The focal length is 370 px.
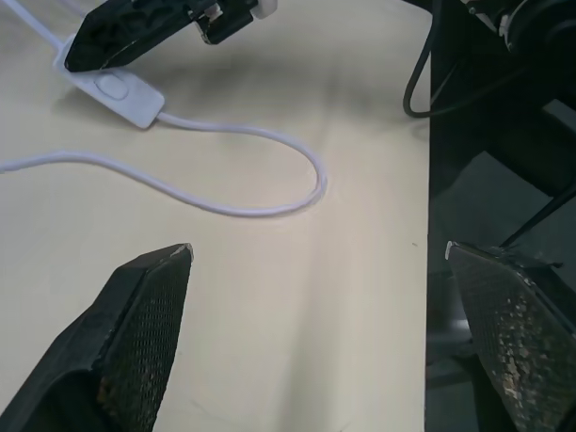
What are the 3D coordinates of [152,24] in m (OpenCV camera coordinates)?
(-0.080, -0.114, 0.219)

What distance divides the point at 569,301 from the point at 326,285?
0.495 feet

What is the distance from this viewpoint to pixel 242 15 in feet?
0.77

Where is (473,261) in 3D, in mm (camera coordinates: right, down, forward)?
(46, 11, 90)

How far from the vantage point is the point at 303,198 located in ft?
0.81

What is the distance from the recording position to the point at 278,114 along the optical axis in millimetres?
291

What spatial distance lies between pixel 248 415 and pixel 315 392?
0.03 metres

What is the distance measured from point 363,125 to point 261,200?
12.4 centimetres

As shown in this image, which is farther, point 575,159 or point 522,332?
point 575,159

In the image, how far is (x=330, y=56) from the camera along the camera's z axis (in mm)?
364

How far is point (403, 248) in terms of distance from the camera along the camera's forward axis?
0.24 metres

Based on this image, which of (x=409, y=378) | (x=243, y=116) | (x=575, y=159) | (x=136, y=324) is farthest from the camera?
(x=575, y=159)

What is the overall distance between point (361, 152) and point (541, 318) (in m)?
0.23

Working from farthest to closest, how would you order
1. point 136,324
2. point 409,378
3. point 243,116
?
point 243,116, point 409,378, point 136,324

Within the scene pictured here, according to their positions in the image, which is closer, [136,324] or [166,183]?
[136,324]

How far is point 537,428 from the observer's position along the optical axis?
6.6 centimetres

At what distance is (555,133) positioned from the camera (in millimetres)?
849

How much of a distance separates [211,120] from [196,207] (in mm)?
79

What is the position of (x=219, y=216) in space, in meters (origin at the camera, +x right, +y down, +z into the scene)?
(-0.042, 0.000, 0.228)

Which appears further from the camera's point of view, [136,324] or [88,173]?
[88,173]

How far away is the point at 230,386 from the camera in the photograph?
0.17m

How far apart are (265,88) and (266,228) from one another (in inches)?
5.44

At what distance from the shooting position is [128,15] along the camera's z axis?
0.22m
